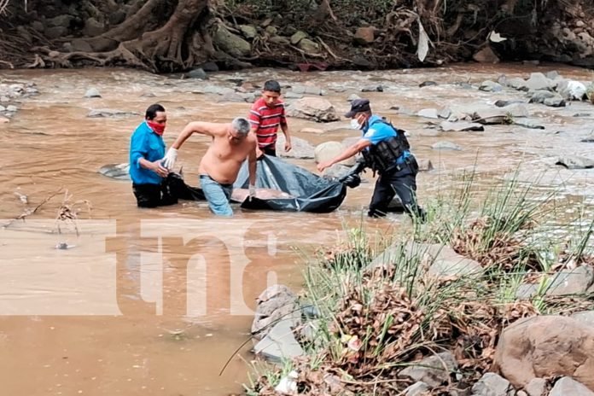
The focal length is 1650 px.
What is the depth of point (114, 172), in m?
17.594
